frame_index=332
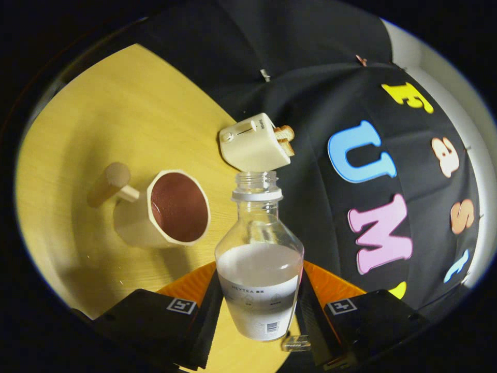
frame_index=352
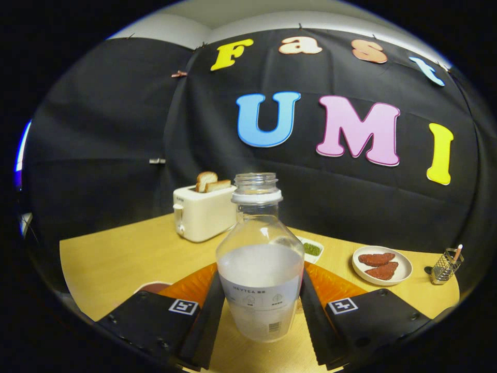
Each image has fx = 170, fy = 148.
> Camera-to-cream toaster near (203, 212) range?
It's 46 centimetres away.
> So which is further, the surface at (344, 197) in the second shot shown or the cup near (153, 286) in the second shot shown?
That's the surface at (344, 197) in the second shot shown.
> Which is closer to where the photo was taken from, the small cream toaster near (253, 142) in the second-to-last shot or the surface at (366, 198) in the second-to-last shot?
The small cream toaster near (253, 142) in the second-to-last shot, I think.
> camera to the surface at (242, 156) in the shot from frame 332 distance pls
Around 46 centimetres.
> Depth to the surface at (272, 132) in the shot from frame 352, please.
About 69 centimetres.
